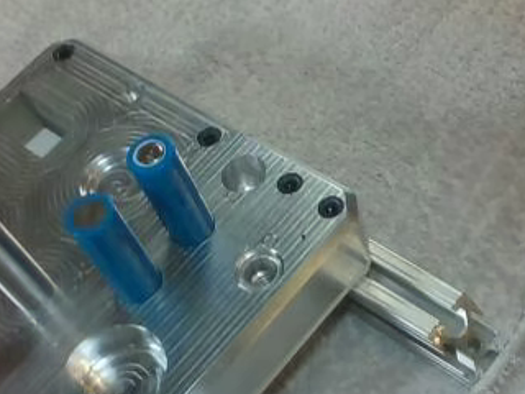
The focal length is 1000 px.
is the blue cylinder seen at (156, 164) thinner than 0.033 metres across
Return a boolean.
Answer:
true
